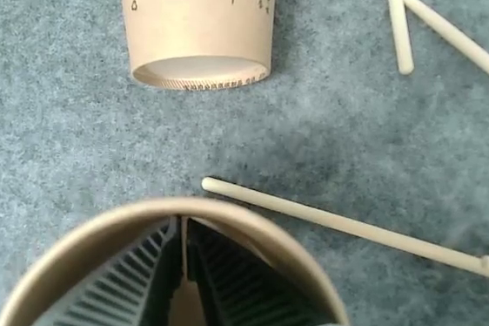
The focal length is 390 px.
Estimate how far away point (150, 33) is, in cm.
12.1
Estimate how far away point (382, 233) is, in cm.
14.4
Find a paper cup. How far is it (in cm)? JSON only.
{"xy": [199, 9], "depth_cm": 11.6}
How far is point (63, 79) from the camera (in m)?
0.172
